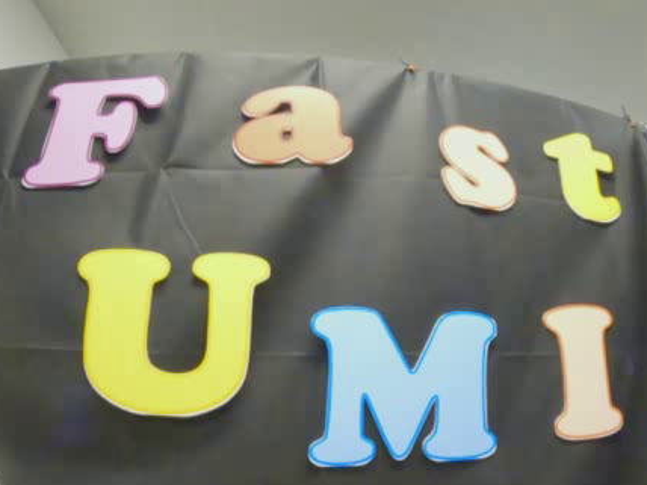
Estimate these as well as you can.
Operator: What's the z-distance of pixel (563, 310) from the camera (mm)? Tell me briefly.
Robot: The distance between the lens and pixel (563, 310) is 928mm.
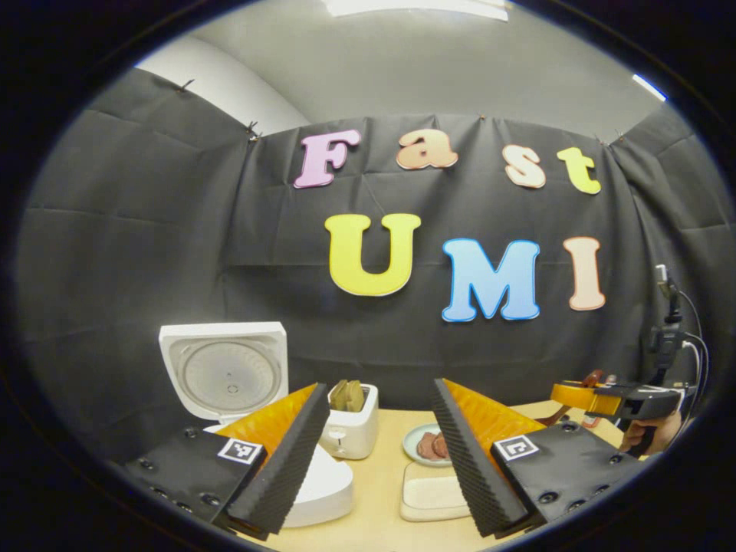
Operator: What's the z-distance of pixel (501, 311) from the camera (mm)? Tell me briefly.
Robot: The distance between the lens and pixel (501, 311) is 764mm.
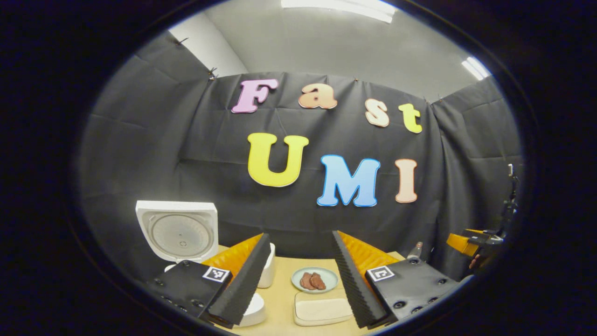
Operator: What's the z-distance of pixel (308, 93) from the camera (mm)? Tell me briefly.
Robot: The distance between the lens and pixel (308, 93) is 897mm.
